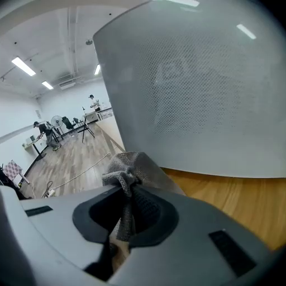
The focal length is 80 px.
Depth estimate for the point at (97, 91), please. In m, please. 4.381
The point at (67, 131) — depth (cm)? 406.3
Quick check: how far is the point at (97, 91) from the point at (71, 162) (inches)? 193.1
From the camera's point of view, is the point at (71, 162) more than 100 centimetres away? Yes
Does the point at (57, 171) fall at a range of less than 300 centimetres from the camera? Yes
